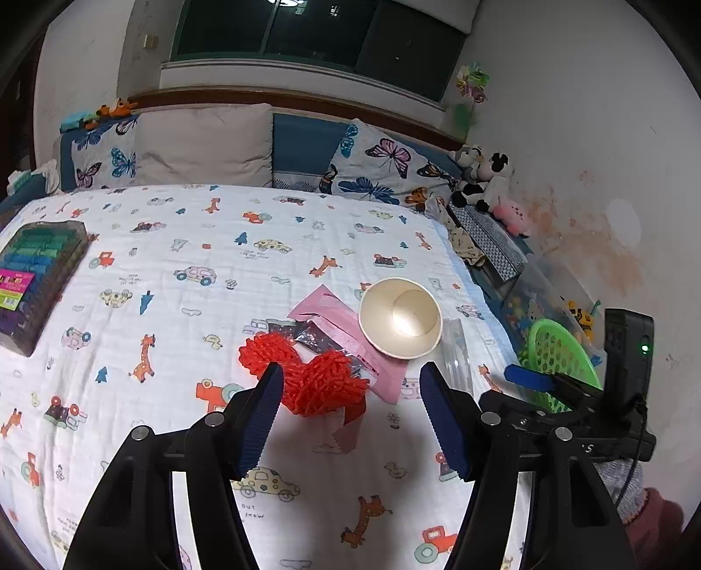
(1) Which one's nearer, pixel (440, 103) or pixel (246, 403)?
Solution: pixel (246, 403)
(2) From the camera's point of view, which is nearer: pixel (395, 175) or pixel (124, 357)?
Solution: pixel (124, 357)
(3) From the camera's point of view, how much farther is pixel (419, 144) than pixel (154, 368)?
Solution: 39.7 inches
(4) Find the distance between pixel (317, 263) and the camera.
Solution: 13.7 inches
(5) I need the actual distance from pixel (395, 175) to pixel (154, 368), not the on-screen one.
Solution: 44.0 inches
